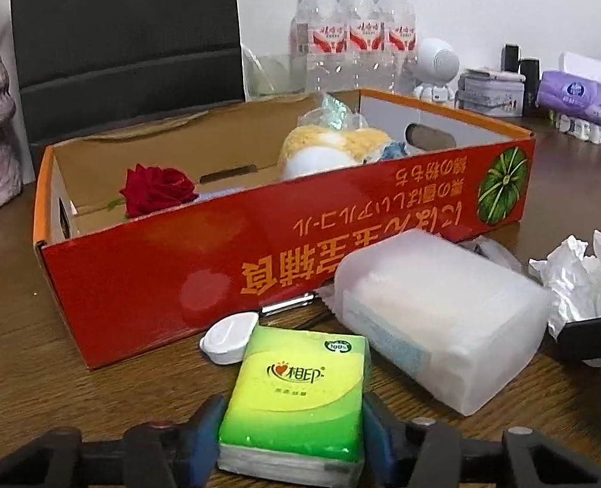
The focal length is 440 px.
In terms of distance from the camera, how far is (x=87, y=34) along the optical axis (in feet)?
1.323

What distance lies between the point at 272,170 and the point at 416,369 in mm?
310

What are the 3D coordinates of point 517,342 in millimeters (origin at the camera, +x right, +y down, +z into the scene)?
(88, 37, 161)

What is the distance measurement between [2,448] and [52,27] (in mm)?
422

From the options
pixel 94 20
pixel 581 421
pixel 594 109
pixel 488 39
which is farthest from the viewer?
pixel 488 39

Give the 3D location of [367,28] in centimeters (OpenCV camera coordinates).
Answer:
(9.6, -31.7, 59.0)

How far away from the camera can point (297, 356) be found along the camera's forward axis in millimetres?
161

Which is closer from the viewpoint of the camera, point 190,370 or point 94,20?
point 190,370

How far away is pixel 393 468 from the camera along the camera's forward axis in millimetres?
94

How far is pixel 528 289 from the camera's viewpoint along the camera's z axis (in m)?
0.172

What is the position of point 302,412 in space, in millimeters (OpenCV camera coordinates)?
(1, 55, 138)

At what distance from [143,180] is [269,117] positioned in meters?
0.184

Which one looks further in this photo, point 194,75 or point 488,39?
point 488,39

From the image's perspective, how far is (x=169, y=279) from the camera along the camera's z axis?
0.642 feet

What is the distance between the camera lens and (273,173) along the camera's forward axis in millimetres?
434

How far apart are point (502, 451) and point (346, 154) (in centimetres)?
26.2

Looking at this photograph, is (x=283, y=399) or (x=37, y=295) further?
(x=37, y=295)

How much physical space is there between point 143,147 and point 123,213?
2.45 inches

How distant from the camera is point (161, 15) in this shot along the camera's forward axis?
42.7 cm

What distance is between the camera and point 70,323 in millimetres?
179

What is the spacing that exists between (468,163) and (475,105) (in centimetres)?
56.0

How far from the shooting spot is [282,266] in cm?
22.5

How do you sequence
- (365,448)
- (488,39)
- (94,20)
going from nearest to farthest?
(365,448) → (94,20) → (488,39)
